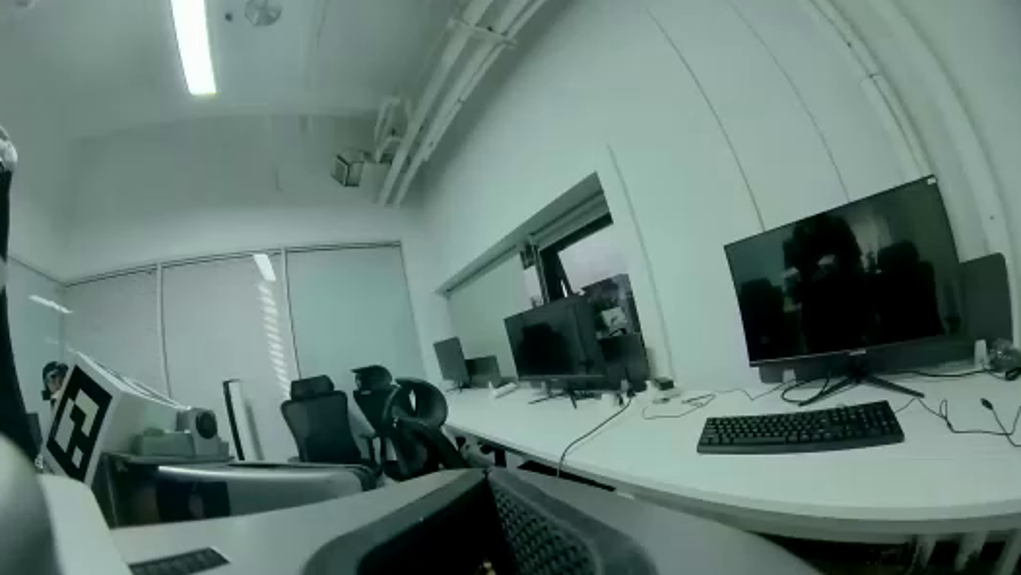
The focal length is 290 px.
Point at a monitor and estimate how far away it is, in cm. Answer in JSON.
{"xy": [552, 340], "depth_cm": 135.9}
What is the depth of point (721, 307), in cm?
91.3
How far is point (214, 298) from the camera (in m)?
2.122
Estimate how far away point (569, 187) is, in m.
1.429
